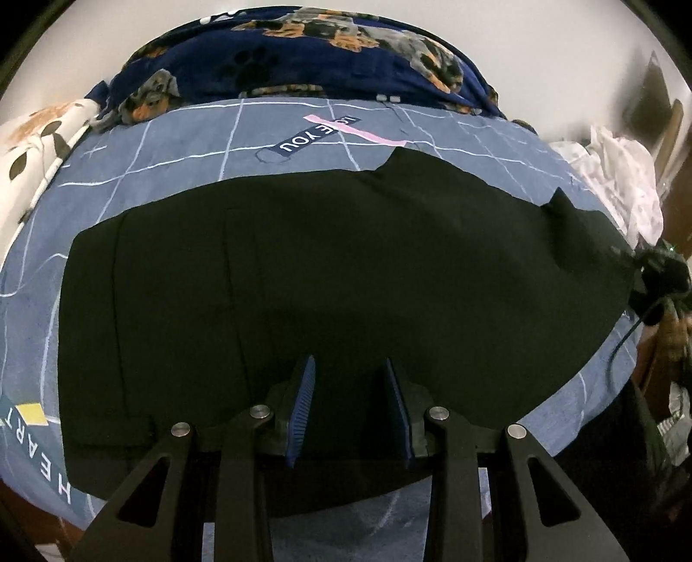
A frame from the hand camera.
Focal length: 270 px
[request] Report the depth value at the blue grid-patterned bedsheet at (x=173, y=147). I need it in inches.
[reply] 8.3 inches.
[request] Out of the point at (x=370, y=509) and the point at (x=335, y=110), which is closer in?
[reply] The point at (x=370, y=509).
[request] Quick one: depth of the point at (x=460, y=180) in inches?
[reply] 8.3 inches.
